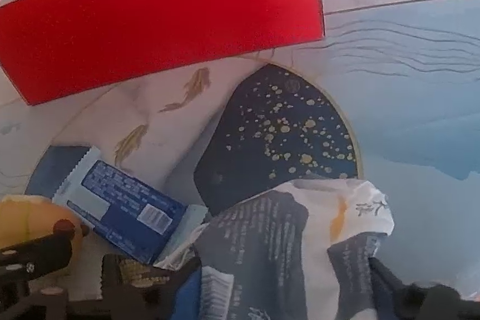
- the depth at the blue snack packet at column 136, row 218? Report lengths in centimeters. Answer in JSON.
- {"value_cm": 22.5}
